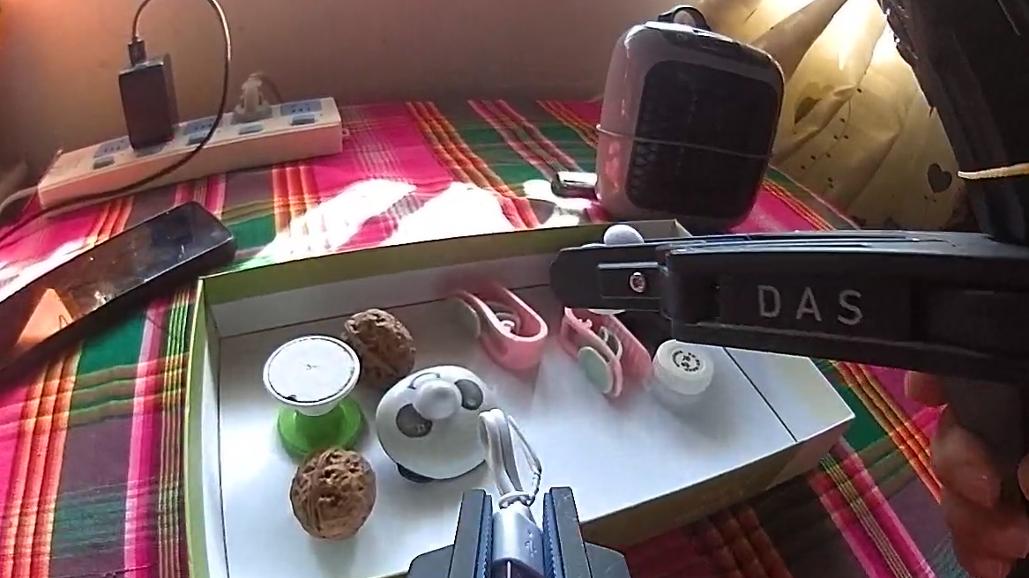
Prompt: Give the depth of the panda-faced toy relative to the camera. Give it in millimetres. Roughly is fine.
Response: Somewhere near 186 millimeters.

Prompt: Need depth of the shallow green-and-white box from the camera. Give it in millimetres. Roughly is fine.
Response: 207 millimeters or so.

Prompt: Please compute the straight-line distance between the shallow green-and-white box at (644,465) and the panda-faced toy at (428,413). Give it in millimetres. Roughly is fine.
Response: They're about 86 millimeters apart.

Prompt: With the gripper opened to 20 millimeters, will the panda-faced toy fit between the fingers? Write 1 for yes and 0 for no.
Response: 0

